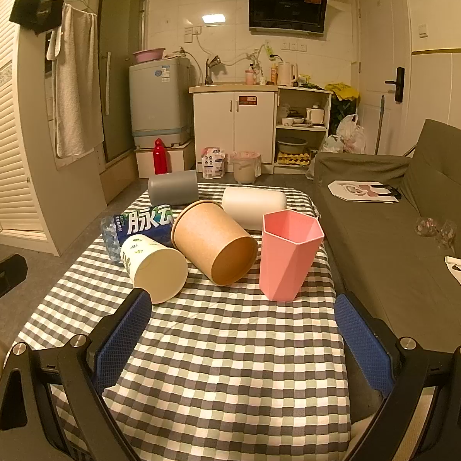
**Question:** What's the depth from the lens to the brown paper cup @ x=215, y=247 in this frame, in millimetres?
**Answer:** 264

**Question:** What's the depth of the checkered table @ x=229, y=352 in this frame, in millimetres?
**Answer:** 217

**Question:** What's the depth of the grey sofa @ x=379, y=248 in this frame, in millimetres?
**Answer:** 693

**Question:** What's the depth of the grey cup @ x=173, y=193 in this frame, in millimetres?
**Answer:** 460

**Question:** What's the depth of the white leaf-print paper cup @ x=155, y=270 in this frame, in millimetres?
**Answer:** 253

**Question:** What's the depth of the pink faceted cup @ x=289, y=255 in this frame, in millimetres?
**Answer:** 230

